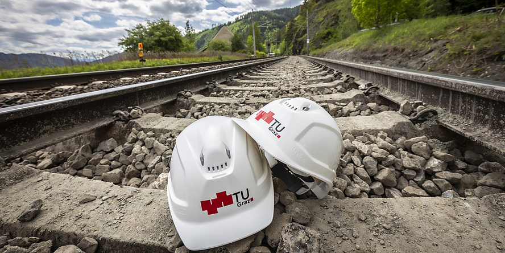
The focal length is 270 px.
Q: What's the distance between the tu graz logo at <225, 201> and the large stone at <276, 228>?
Options: 11.7 centimetres | 23.5 centimetres
A: 11.7 centimetres
Q: Between the spot at pixel <296, 155> and the white hard hat at <218, 184>, what's the distance?
Options: 16.7 centimetres | 32.5 centimetres | 123.4 centimetres | 63.3 centimetres
A: 16.7 centimetres
Q: how far away is the white hard hat at <218, 184> from the camera in this shot
Options: 52.5 centimetres | 132.7 centimetres | 83.5 centimetres | 211.0 centimetres
A: 52.5 centimetres
